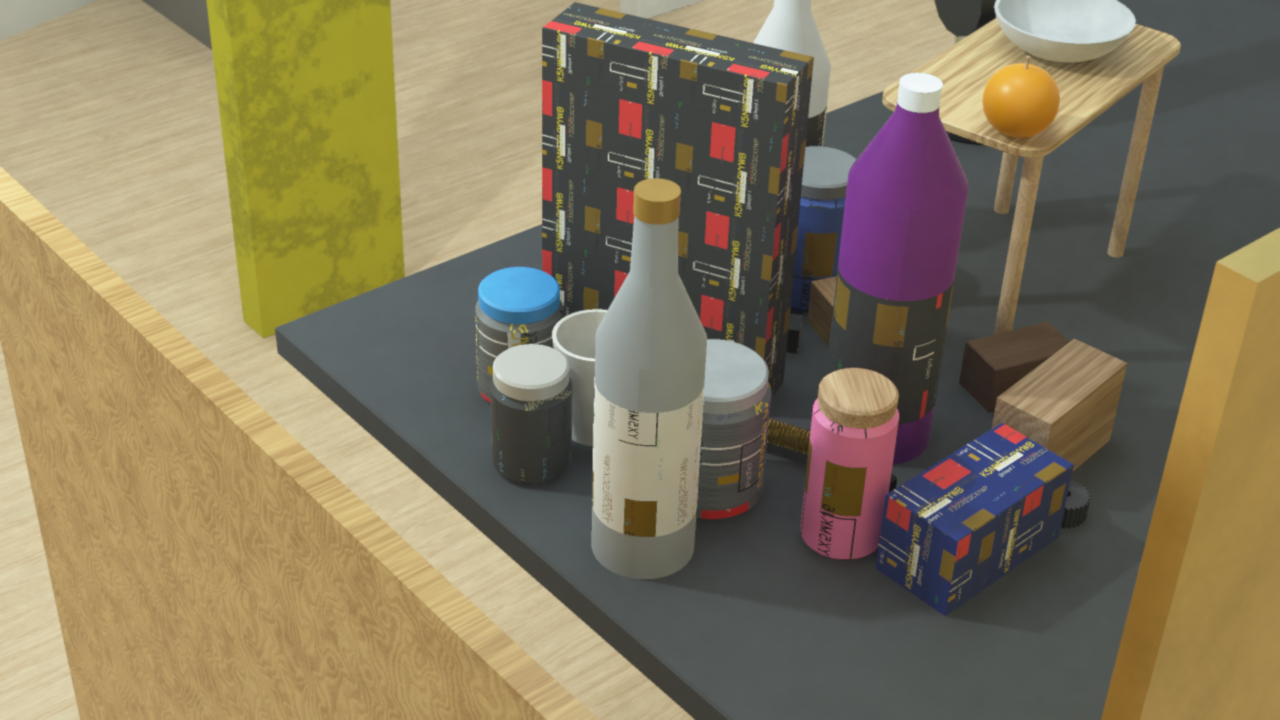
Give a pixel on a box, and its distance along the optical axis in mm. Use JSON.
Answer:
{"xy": [972, 517], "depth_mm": 1263}

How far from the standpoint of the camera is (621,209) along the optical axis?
142.3 centimetres

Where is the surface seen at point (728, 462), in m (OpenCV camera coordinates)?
(0.065, 0.075, 1.325)

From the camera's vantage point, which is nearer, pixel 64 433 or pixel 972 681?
pixel 972 681

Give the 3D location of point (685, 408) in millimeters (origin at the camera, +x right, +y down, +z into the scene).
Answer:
(31, 33, 1228)

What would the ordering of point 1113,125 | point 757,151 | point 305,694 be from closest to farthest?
point 305,694 < point 757,151 < point 1113,125

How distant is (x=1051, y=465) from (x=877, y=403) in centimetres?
15.2

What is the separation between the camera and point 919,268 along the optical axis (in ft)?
4.326

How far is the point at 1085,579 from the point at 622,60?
513 mm

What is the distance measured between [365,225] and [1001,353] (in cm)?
157.8

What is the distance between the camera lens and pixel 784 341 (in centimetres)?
147.8

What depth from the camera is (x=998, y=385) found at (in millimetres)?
1469

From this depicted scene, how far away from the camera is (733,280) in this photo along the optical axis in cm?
141.0

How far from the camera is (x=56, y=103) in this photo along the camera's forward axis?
3.459m

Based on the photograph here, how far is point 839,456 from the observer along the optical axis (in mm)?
1270

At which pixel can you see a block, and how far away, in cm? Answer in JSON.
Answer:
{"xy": [1006, 360], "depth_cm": 147.0}

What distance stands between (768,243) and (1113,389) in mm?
298

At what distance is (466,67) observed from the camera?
3639mm

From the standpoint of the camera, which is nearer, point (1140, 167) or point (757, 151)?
point (757, 151)
